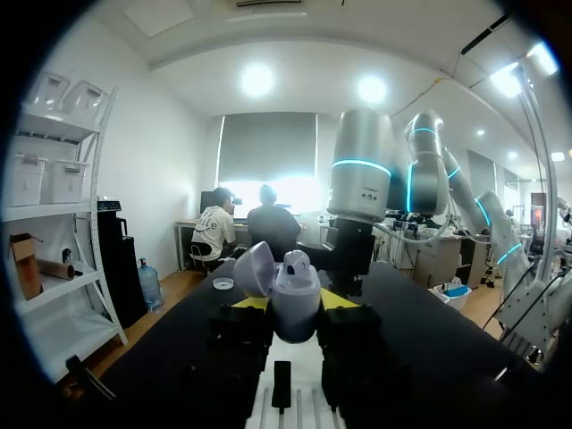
Between the point at <240, 147> and the earbud case at <297, 293>, the lens is nearest to the earbud case at <297, 293>.
The point at <244, 230> has a depth from the camera of 2.1 m.
The earbud case at <297, 293> and the point at <327, 147> sit about 2.9 m from each other.
In this image, the depth of the point at <295, 69> is roughly 1.6 m.
From the viewpoint of this photo, the point at <327, 147> is 2.8 m away.
Of the point at <444, 296> and the point at <230, 226>, the lower depth value goes to the point at <444, 296>.
The Euclidean distance from the point at <240, 147> to the point at <244, 230> measures 1.5 m.
